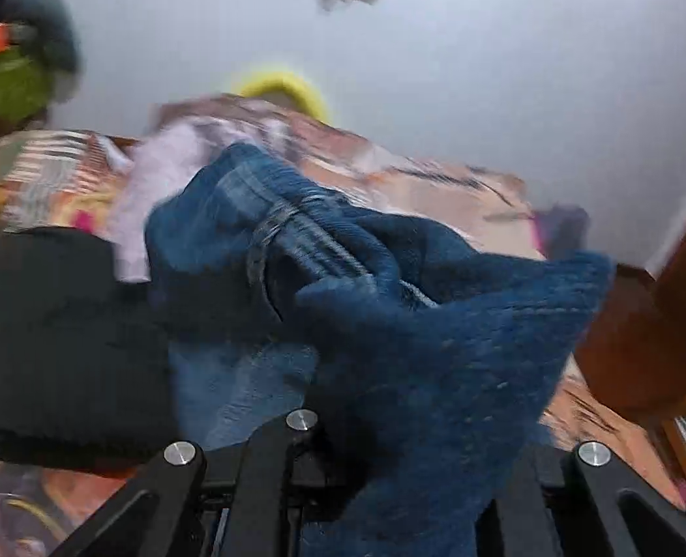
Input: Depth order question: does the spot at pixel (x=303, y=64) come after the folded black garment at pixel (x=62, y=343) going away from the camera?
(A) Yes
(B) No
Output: (A)
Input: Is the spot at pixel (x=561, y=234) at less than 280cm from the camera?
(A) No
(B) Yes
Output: (B)
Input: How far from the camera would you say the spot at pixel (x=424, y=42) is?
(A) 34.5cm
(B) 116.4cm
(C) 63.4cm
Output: (B)
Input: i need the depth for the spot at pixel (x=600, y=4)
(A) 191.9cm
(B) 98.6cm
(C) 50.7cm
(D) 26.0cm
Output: (B)
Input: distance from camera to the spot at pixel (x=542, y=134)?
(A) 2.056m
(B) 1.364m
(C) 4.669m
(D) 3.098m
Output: (B)
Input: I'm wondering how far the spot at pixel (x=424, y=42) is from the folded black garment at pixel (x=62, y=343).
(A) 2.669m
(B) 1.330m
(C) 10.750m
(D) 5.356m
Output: (B)
